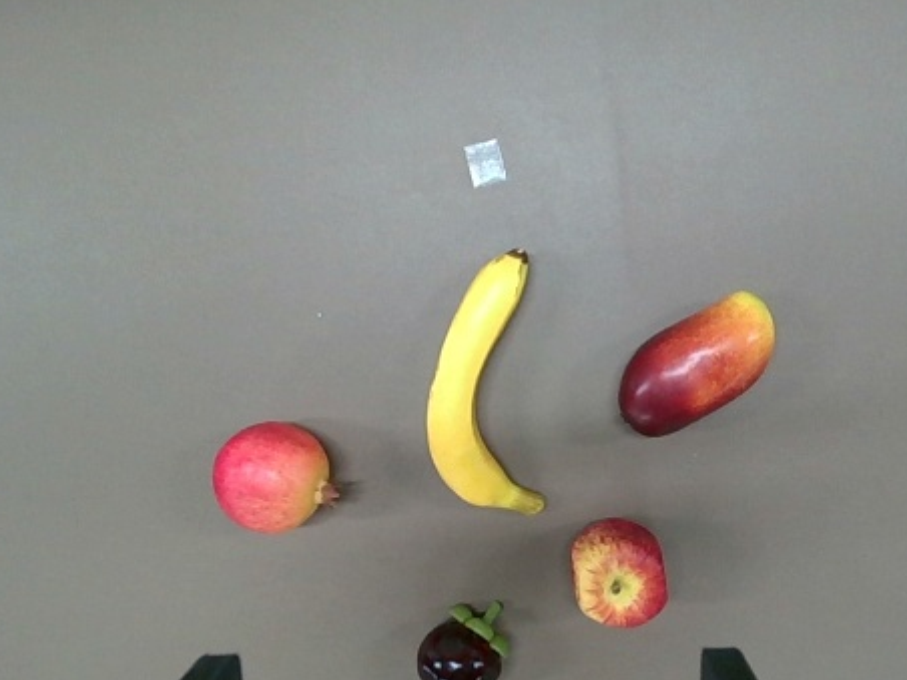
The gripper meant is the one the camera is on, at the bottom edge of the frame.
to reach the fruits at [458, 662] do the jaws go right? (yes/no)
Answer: no
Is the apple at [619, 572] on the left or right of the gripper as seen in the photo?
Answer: Right for the apple at [619, 572].
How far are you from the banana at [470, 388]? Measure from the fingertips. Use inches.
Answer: Distance is 15.2 inches.
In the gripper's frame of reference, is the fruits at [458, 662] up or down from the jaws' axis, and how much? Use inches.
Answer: It's 6.8 inches down.
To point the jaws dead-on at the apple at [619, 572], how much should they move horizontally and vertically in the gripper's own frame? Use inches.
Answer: Move the gripper 2.8 inches right and 4.0 inches down.
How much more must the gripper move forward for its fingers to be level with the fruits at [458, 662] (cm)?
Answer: Still 36.9 centimetres.
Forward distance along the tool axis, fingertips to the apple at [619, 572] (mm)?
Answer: About 349 millimetres, forward only.
